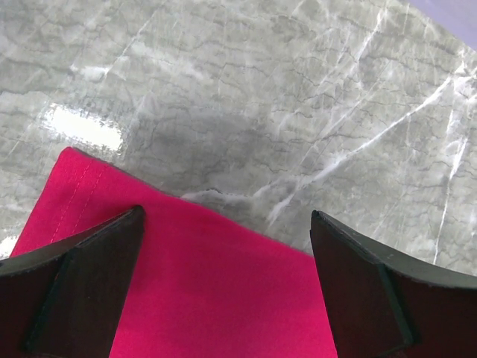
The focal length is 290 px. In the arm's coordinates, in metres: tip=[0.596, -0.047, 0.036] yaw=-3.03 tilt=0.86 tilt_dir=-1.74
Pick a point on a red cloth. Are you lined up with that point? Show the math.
Red cloth: pixel (218, 290)
Going straight down, the gripper lands at: (218, 210)
Error right in the image ~ 0.001 m
Error up in the image ~ -0.046 m
Image right, in the arm's axes = (cos(yaw), sin(yaw)) = (cos(-3.03), sin(-3.03)) = (-0.994, -0.111)
Image up, in the arm's axes = (-sin(yaw), cos(yaw)) = (0.111, -0.994)
Move = error right * image right + error up * image up = 0.001 * (-0.994, -0.111) + (-0.046) * (0.111, -0.994) = (-0.006, 0.046) m
Goal = tip + move = (0.596, -0.047) + (-0.006, 0.046) = (0.590, -0.001) m
Distance to move = sqrt((-0.006)**2 + 0.046**2) = 0.046 m
Lined up (within 0.02 m)? 0.046 >= 0.02, so no
